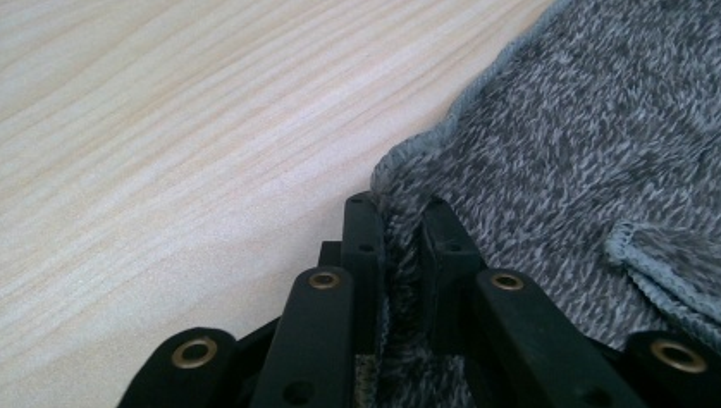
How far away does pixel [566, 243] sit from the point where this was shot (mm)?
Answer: 100 millimeters
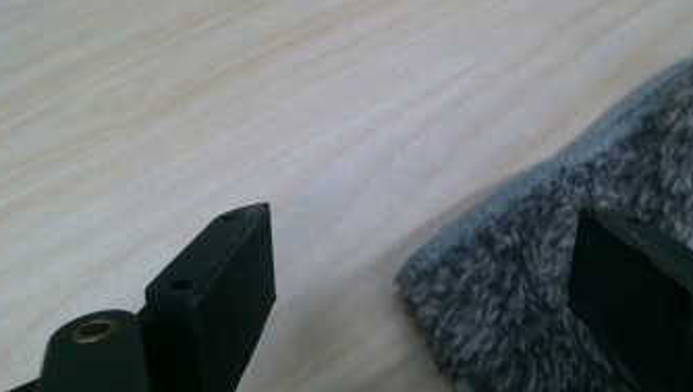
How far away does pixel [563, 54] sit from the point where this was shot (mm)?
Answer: 150 millimeters
